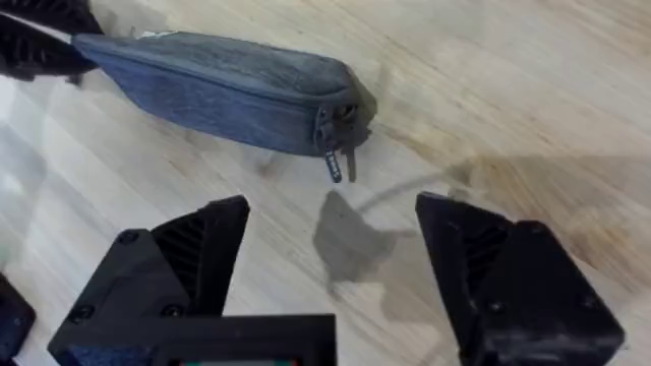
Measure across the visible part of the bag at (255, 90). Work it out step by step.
Real span: about 20.0 cm
Edges: (99, 34), (355, 127)
Span in the image = sqrt((355 - 99)^2 + (127 - 34)^2) = 272 px
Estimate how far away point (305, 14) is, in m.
0.319
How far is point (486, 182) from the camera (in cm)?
27.4
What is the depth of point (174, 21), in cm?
36.2
